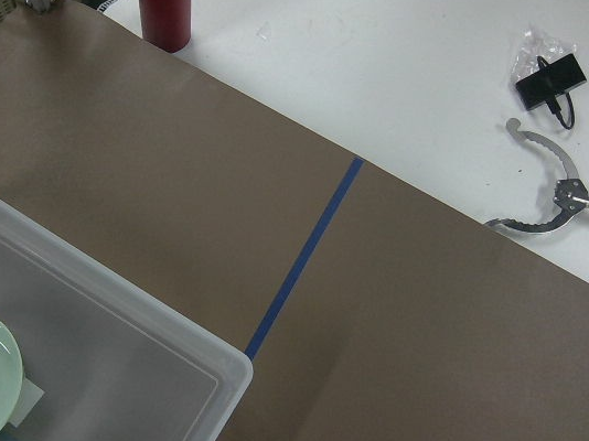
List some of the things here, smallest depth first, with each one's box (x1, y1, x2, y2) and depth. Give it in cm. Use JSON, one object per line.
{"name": "metal handcuff-like clamp", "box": [485, 118, 589, 234], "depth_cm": 64.3}
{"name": "black power adapter", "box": [515, 54, 587, 129], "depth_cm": 67.7}
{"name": "clear plastic bag", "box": [510, 25, 577, 90], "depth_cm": 72.6}

